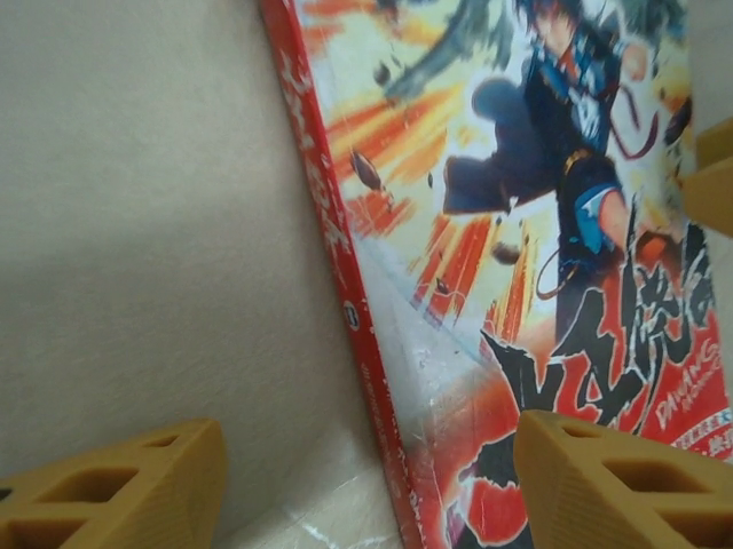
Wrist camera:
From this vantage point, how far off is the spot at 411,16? ~10.8 centimetres
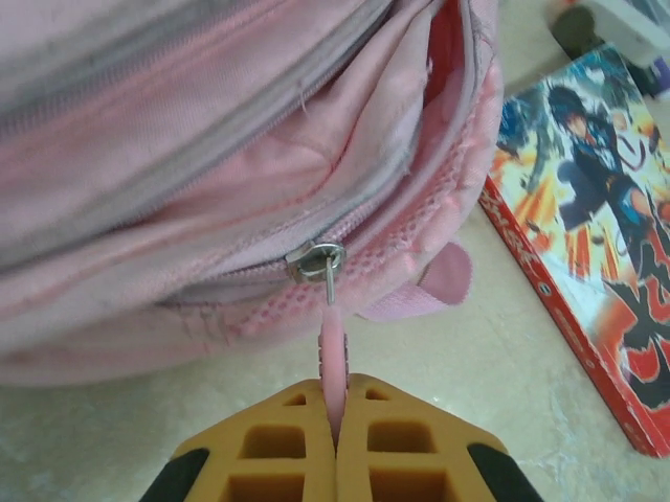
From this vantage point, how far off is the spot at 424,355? ~19.1 centimetres
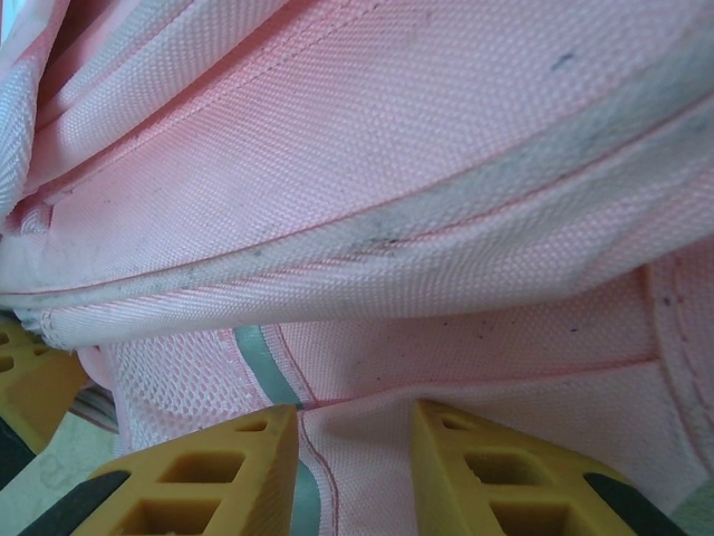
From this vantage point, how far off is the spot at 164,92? ~9.6 centimetres
